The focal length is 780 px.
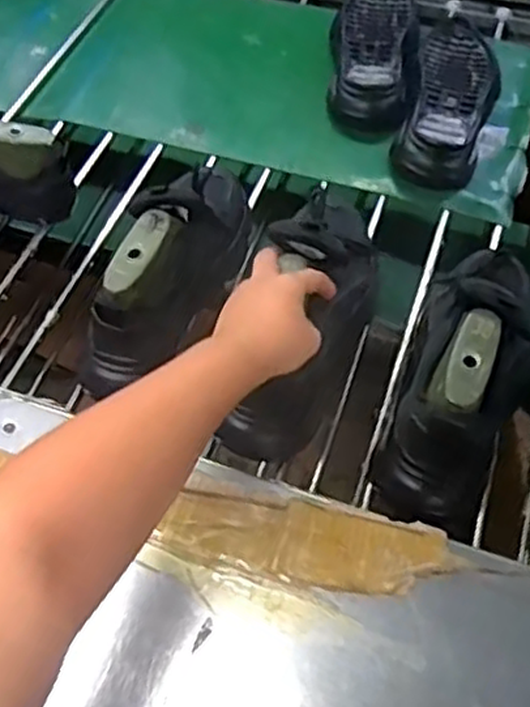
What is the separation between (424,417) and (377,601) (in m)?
0.147

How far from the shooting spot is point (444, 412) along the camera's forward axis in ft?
2.038

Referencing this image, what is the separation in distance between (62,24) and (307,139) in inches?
19.14

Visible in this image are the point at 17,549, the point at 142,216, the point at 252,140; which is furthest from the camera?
the point at 252,140

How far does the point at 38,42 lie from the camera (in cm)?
116.7

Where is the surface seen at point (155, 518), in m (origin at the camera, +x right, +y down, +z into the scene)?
(-0.069, 0.100, 0.482)

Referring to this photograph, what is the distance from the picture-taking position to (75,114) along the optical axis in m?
1.066

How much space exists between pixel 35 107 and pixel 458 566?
2.687ft

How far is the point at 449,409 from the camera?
0.620 meters

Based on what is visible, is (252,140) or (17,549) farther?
(252,140)

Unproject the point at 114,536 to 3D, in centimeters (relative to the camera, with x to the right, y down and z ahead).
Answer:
(-8.8, 10.3, 44.7)

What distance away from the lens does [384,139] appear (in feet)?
3.341

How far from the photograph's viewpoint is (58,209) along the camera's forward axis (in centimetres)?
91.1

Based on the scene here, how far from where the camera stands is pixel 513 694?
58.6 cm

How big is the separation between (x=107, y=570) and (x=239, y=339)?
0.633 feet

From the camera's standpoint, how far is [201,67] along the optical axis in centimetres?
107.6

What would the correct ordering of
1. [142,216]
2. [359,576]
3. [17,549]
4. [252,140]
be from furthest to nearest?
[252,140] → [142,216] → [359,576] → [17,549]

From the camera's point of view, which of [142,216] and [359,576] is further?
[142,216]

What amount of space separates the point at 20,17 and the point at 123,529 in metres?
1.004

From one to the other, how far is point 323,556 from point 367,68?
27.44 inches

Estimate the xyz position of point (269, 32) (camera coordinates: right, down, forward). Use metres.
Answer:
(0.003, -0.467, 1.116)

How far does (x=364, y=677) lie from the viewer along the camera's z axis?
1.929 ft

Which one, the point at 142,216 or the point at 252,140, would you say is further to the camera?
the point at 252,140
